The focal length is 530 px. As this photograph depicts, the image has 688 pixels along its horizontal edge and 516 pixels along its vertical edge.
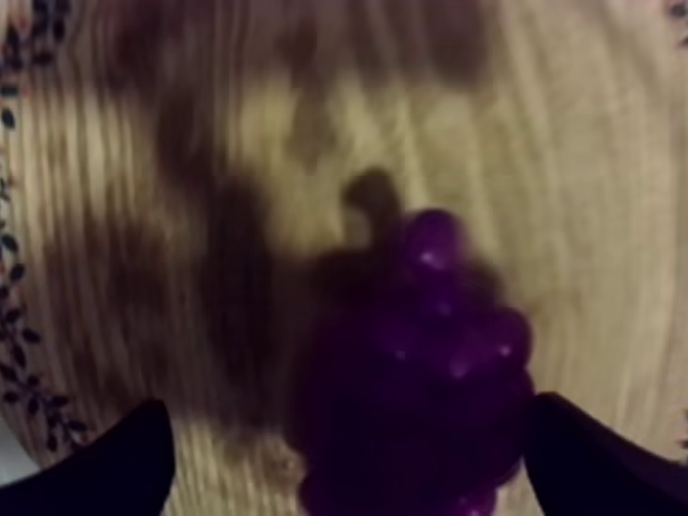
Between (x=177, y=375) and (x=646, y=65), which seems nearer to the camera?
(x=646, y=65)

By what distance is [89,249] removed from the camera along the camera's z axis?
7.42 inches

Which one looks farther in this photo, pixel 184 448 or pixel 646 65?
pixel 184 448

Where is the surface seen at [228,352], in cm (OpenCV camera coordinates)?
(-4.4, 3.6, 19.9)

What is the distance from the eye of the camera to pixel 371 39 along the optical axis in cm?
17.1

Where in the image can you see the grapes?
(420, 371)

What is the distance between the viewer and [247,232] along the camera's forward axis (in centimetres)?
18.8

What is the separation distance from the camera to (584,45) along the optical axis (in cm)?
16.9

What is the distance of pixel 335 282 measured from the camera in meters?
0.192

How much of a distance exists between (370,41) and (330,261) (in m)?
0.079

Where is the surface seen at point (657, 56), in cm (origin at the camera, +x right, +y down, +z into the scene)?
(12.1, -7.8, 16.8)

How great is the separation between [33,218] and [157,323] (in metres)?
0.066

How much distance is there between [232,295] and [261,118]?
0.065 meters

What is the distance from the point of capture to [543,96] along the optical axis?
6.86 inches

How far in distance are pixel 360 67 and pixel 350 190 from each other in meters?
0.043

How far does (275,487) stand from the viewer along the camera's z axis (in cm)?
21.5

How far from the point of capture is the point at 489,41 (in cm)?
17.0
